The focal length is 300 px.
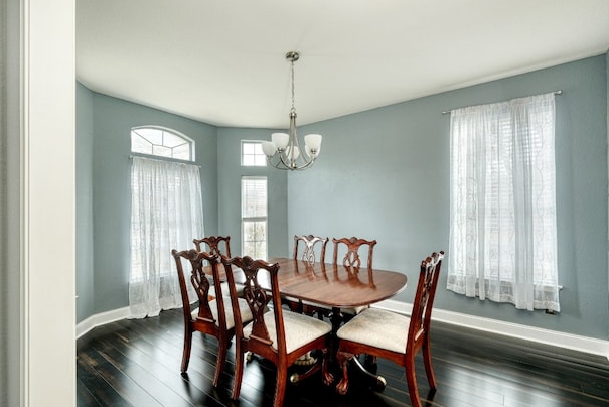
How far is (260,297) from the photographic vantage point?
6.54ft

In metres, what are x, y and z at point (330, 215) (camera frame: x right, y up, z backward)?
(0.41, -0.18, -4.65)

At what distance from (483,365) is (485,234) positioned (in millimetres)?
1317

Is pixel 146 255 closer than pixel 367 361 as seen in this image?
No

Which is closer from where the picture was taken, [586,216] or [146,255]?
[586,216]

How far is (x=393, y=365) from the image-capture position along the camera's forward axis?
100 inches

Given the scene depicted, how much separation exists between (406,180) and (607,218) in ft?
6.22

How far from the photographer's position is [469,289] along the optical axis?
3.30 metres

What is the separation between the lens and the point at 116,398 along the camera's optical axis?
2114 mm

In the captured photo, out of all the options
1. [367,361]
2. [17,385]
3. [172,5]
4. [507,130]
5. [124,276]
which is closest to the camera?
[17,385]

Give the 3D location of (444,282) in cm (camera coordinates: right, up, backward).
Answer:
(166, -94, -356)

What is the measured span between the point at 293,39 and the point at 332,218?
270 cm

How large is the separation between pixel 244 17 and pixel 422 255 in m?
3.15

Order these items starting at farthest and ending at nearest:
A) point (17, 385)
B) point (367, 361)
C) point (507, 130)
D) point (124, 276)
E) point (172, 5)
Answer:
point (124, 276) > point (507, 130) > point (367, 361) > point (172, 5) > point (17, 385)

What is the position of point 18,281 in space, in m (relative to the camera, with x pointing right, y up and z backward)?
(-0.83, -0.23, -0.87)

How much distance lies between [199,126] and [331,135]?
2046 millimetres

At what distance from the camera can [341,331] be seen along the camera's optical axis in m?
2.13

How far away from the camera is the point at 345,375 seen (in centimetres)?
212

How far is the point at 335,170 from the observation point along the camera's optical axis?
4597mm

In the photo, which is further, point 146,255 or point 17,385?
point 146,255

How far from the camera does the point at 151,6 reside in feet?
6.78

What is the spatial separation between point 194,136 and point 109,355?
3.05 metres

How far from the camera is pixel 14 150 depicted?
2.87 feet
